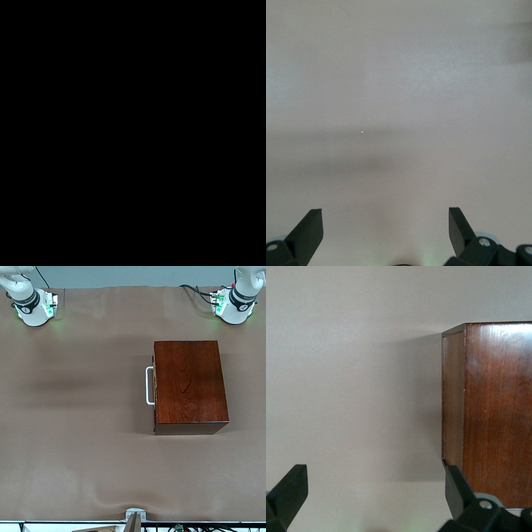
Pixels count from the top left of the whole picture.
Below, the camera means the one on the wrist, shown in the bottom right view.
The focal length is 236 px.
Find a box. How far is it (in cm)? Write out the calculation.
Position in the image: (516, 410)
Edges: (512, 322), (512, 506)
Size in pixels = 506 - 322 = 184 px
True size ≈ 33.6 cm
Distance = focal length × true size / size in pixels = 236 × 33.6 / 184 = 43.1 cm
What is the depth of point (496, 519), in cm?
9.8
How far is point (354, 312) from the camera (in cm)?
59.8
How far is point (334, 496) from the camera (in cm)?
67.8
